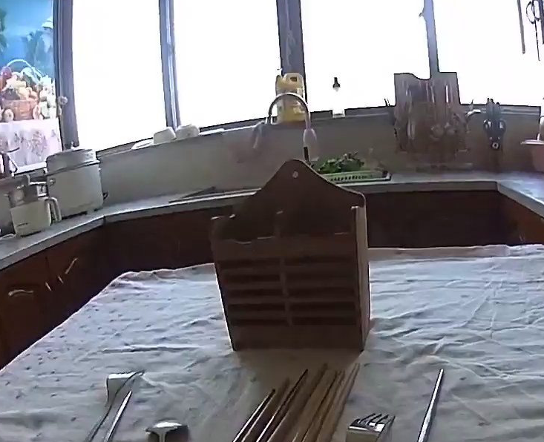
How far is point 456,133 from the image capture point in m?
1.666

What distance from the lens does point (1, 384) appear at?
456mm

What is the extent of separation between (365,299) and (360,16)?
1.974m

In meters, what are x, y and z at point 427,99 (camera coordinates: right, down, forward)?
(0.583, -0.500, 1.696)

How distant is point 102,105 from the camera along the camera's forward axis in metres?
2.468

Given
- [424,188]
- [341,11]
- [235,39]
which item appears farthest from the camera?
[235,39]

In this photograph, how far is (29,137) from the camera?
2.171 m

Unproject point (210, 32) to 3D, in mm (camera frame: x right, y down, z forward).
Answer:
(-353, -1006, 2268)

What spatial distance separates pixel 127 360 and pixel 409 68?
195.2cm

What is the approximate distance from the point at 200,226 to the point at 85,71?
5.019ft

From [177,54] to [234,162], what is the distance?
76.1cm

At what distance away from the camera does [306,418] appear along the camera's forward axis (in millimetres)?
320

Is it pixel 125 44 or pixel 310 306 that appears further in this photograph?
pixel 125 44

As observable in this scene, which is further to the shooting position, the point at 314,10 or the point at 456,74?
the point at 314,10

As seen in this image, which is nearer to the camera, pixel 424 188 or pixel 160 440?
pixel 160 440

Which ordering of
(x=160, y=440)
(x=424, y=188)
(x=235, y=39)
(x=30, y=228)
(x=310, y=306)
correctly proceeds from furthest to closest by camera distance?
(x=235, y=39), (x=30, y=228), (x=424, y=188), (x=310, y=306), (x=160, y=440)

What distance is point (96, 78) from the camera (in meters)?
2.452

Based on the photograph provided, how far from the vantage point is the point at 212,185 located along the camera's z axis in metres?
2.153

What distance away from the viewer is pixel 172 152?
7.240ft

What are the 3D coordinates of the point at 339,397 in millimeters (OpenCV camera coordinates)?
(53, 141, 344)

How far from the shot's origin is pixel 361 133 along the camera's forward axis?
1.931m

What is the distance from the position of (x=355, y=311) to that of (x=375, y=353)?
4.4 centimetres

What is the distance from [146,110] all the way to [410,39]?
1.391m
